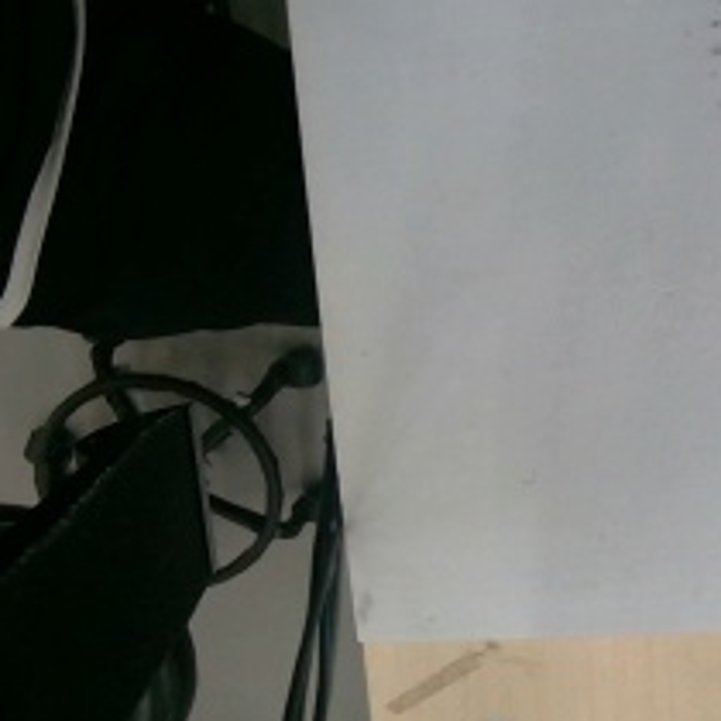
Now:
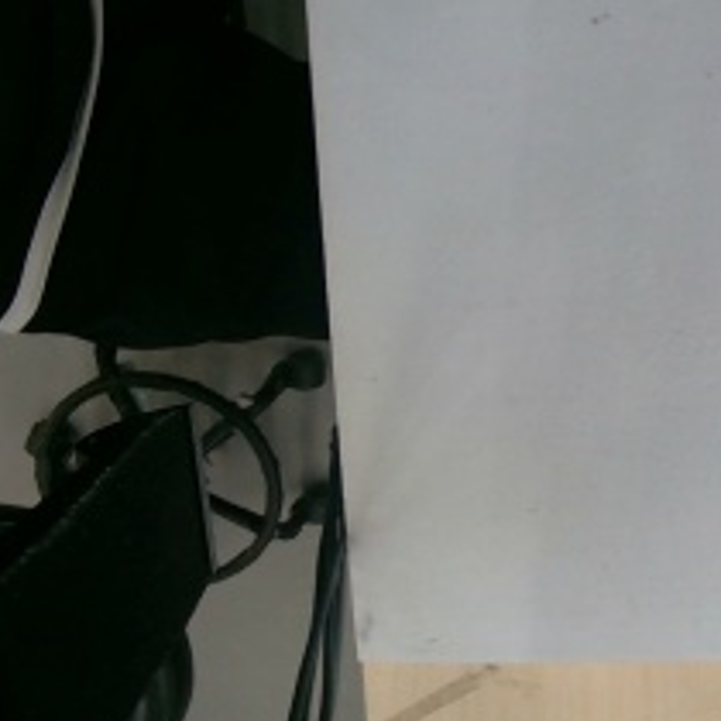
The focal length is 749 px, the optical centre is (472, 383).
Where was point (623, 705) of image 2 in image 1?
[626, 680]
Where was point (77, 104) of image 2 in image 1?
[60, 90]
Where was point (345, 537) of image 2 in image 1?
[341, 523]
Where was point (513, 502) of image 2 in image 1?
[508, 475]
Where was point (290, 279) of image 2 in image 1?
[279, 262]
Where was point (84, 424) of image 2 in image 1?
[81, 426]
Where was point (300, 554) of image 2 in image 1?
[298, 552]
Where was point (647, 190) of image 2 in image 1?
[631, 153]
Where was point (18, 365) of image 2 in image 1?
[15, 369]
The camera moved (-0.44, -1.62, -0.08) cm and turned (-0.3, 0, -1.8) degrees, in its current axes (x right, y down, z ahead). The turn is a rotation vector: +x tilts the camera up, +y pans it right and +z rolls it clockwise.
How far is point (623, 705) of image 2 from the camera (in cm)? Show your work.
Match in image 1: (626, 680)
Lens distortion: small
With the camera's turn undone = (626, 680) rotated by (0.3, 0, 1.8) degrees = (616, 680)
Shift in y = 680 - 705 = -25 px
Pixels from centre = 680 - 383 = 297 px
Depth = (focal length * move down - pixels from centre * move ahead) / shift = (749 * (-1.62) - 297 * (-0.08)) / (-25) = (-1213.38 - (-23.76)) / (-25) = -1189.62 / (-25) = 47.6 cm
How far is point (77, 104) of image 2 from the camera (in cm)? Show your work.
Match in image 1: (60, 90)
Lens distortion: small
With the camera's turn undone = (60, 90) rotated by (0.3, 0, 1.8) degrees = (69, 73)
Shift in y = 73 - 104 = -31 px
Pixels from centre = 73 - 383 = -310 px
Depth = (focal length * move down - pixels from centre * move ahead) / shift = (749 * (-1.62) - (-310) * (-0.08)) / (-31) = (-1213.38 - 24.8) / (-31) = -1238.18 / (-31) = 39.9 cm
